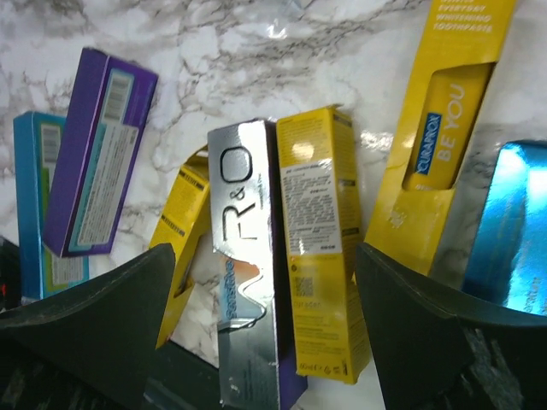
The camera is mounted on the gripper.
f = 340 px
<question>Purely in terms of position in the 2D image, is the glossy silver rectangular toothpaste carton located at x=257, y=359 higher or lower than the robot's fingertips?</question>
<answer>lower</answer>
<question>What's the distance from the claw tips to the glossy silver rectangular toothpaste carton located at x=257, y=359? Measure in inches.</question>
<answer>4.0</answer>
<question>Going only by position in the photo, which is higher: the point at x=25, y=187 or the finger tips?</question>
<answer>the point at x=25, y=187</answer>
